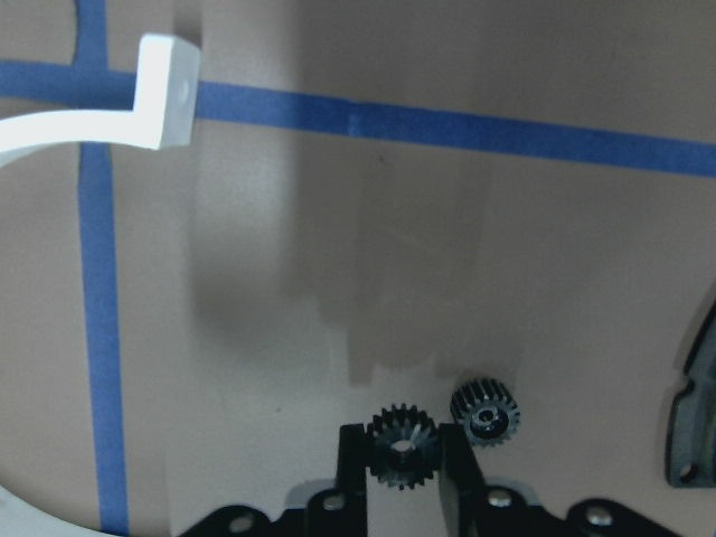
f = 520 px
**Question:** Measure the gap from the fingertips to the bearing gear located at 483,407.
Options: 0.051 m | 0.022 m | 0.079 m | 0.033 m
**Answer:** 0.033 m

